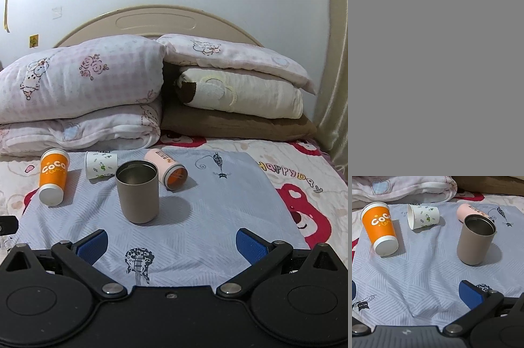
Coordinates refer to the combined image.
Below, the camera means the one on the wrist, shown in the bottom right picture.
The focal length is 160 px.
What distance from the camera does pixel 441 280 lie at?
0.362m

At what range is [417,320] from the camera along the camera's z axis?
0.985 feet

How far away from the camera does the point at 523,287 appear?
37.4cm

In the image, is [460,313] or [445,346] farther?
[460,313]

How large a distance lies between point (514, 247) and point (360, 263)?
17.54 inches

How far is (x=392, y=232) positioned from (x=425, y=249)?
91 mm

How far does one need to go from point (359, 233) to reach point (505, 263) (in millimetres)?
435

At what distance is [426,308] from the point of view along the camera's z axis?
312 mm

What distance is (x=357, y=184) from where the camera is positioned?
447mm

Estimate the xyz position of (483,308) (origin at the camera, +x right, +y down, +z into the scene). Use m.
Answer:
(0.026, 0.025, 0.084)

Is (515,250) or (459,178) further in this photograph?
(459,178)

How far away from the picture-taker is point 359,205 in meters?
0.503

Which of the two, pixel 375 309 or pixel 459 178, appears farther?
pixel 459 178

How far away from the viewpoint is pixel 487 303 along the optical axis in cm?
8.9

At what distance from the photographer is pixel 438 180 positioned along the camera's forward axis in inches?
19.66

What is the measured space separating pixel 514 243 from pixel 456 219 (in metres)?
0.207

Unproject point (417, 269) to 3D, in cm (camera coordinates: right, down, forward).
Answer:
(-4.5, 1.8, 36.0)
